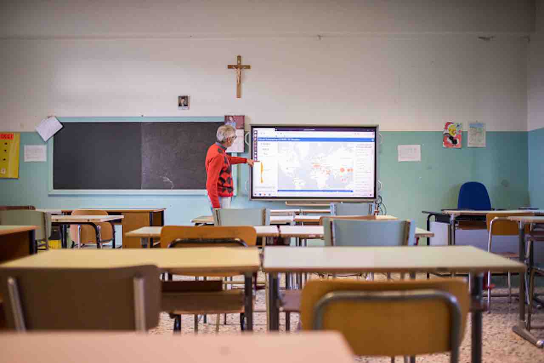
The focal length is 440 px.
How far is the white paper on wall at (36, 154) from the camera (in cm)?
582.8
